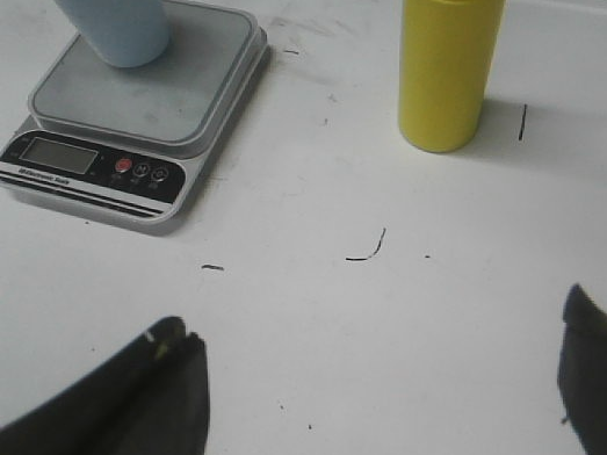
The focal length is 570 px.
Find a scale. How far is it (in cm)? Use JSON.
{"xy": [114, 146], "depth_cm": 42.3}
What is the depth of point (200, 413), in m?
0.114
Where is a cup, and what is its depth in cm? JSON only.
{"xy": [128, 19], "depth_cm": 40.1}
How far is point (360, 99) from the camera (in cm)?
47.5
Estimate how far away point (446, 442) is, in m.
0.331
